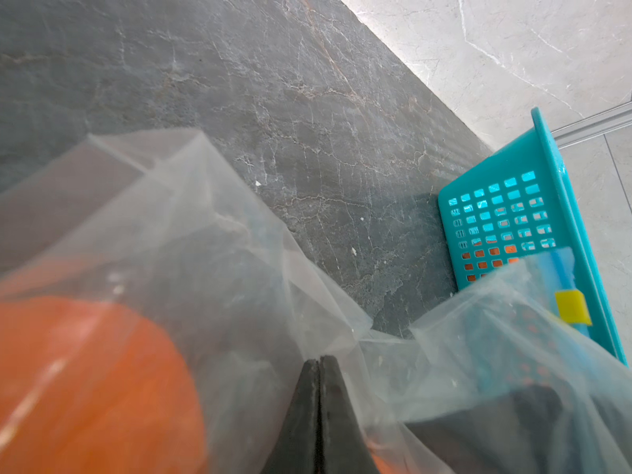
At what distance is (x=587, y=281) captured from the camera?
0.180 m

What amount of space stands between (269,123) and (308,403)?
0.133 meters

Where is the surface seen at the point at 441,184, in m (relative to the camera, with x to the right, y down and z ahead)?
(0.152, -0.060, 0.317)

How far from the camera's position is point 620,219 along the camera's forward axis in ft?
1.780

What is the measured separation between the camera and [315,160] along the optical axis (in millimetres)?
173

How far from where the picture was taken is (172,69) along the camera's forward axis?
12.0cm

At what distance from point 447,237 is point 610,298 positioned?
22.10 inches

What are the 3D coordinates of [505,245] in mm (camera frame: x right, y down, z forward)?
(167, 6, 232)

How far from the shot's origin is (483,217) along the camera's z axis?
0.247 metres

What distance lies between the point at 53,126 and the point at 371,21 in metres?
0.332

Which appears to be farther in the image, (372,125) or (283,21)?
(372,125)

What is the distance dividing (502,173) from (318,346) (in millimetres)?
216

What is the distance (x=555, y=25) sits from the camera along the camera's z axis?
331mm

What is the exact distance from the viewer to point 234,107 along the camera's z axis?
0.138 m

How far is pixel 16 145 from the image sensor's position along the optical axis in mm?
82

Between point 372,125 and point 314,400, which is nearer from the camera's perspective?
point 314,400

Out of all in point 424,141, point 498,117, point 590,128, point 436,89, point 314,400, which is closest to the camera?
point 314,400
